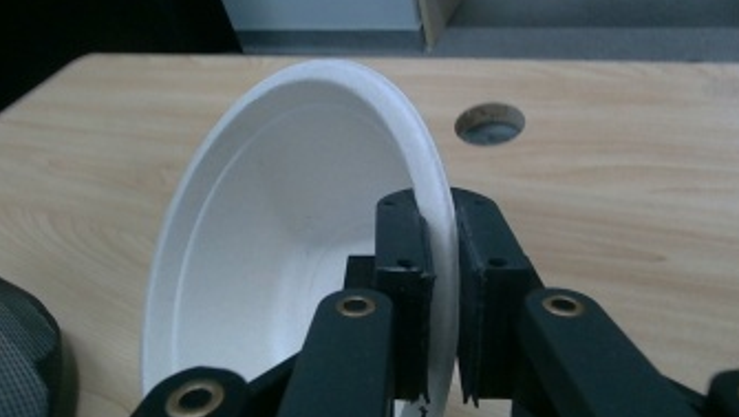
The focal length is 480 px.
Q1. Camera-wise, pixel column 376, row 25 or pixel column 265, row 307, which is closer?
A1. pixel column 265, row 307

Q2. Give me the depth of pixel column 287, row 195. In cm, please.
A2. 19.7

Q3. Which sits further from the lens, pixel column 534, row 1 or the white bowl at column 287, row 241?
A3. pixel column 534, row 1

